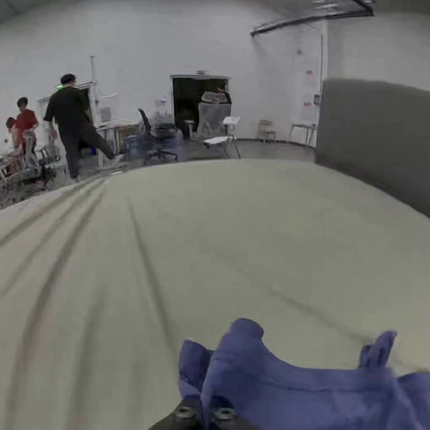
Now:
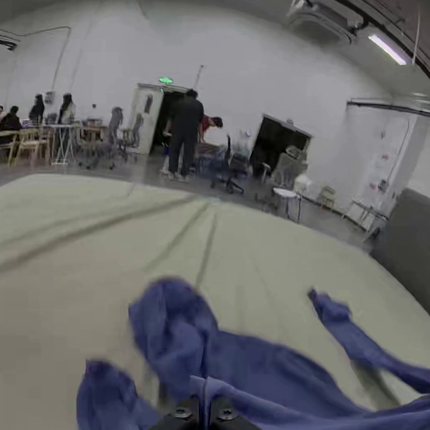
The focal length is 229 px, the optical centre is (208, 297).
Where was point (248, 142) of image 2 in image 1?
[168, 108]
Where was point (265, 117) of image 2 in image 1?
[174, 78]
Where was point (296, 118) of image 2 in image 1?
[207, 67]
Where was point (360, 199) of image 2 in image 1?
[301, 120]
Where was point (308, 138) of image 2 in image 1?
[225, 81]
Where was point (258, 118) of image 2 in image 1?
[168, 81]
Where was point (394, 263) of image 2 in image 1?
[343, 162]
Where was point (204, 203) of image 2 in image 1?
[99, 183]
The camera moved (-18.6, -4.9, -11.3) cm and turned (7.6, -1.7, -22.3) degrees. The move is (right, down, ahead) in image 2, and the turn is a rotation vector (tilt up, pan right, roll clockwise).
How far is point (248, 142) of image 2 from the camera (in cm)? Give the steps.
Same point in image 1: (168, 108)
Lens distortion: too large to triangulate
Depth by eye ≈ 537.2 cm
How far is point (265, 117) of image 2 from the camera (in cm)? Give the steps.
Same point in image 1: (174, 78)
Lens distortion: too large to triangulate
Depth by eye ≈ 489.6 cm
